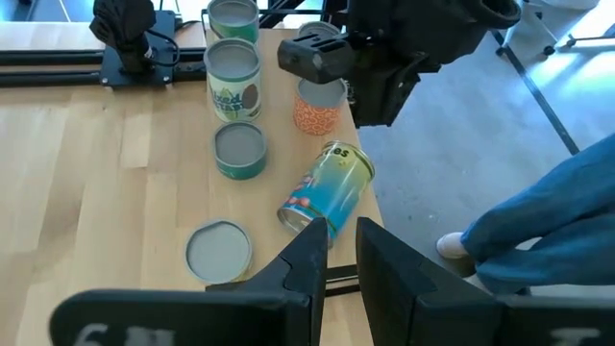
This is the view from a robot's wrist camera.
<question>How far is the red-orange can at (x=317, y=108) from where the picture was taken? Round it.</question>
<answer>Roughly 38 centimetres.</answer>
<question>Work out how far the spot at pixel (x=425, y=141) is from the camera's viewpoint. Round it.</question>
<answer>Roughly 157 centimetres.</answer>
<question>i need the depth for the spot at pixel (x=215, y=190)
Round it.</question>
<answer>Roughly 37 centimetres.</answer>
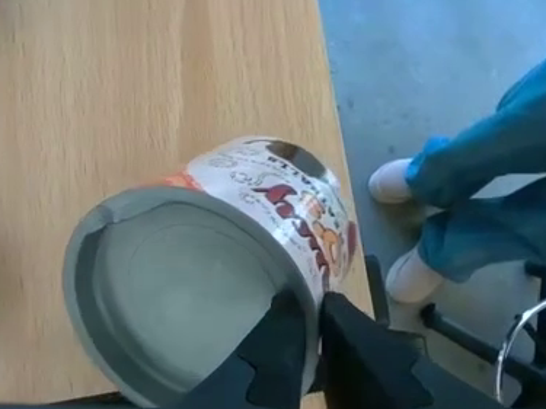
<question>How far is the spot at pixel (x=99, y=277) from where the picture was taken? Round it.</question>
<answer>Roughly 12 centimetres.</answer>
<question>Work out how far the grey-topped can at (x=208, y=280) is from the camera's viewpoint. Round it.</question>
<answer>Roughly 12 centimetres.</answer>
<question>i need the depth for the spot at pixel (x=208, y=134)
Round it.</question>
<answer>Roughly 19 centimetres.</answer>
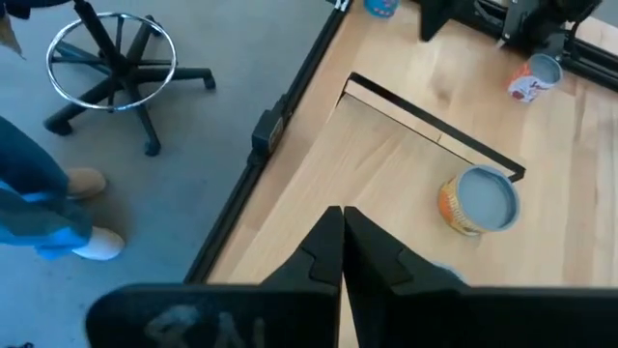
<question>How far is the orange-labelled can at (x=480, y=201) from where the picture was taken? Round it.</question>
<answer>Roughly 29 centimetres.</answer>
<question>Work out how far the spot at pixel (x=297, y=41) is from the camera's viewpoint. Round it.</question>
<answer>Roughly 150 centimetres.</answer>
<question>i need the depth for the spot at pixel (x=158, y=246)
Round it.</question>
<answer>Roughly 106 centimetres.</answer>
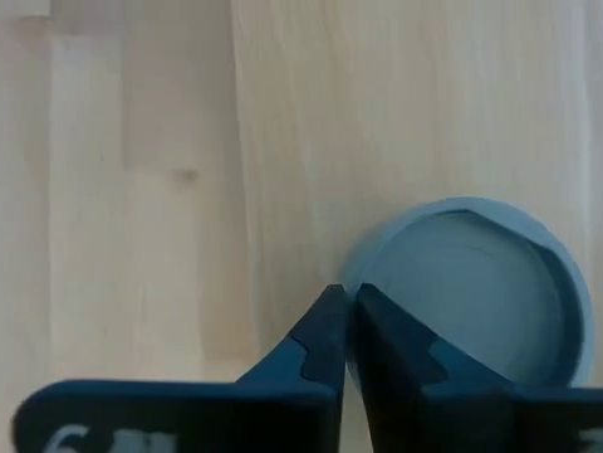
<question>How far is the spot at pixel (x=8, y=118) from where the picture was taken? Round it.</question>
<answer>Roughly 28 centimetres.</answer>
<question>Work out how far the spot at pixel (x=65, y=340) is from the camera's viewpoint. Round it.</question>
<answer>Roughly 26 centimetres.</answer>
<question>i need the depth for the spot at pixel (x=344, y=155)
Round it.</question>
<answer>Roughly 14 centimetres.</answer>
